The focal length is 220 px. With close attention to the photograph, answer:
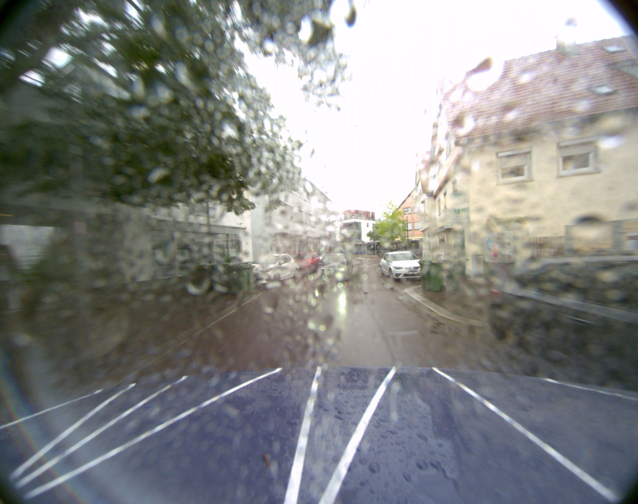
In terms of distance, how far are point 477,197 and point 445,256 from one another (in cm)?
742

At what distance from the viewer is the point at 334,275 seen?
11.8 metres

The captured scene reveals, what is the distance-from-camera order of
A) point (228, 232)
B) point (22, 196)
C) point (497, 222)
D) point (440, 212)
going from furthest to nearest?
point (440, 212), point (228, 232), point (497, 222), point (22, 196)

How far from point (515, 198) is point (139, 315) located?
1353 centimetres

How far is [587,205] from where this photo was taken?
8.16 m

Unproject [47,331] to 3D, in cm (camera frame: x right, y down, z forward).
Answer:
(-465, 131, 382)

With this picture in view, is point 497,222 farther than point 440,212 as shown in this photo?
No

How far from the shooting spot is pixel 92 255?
974cm

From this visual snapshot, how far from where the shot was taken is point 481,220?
30.7 feet

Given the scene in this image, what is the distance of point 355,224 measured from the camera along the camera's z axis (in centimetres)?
6323

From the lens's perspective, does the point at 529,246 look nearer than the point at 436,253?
Yes

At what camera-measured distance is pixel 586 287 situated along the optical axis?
2.06 m

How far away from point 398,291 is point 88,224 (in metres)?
13.5

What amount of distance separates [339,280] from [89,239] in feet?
38.6

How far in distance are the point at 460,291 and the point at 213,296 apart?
8609 millimetres

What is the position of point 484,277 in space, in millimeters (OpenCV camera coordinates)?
(6782, 962, 9267)

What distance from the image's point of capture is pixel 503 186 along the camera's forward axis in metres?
9.02

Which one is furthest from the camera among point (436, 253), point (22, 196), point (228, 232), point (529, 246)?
point (436, 253)

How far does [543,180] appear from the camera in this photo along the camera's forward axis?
8.58 meters

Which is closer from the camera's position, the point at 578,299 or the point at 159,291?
the point at 578,299

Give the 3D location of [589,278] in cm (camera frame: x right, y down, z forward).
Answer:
(256, 23, 213)

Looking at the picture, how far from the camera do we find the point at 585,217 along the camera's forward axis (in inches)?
323

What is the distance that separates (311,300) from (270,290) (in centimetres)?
275
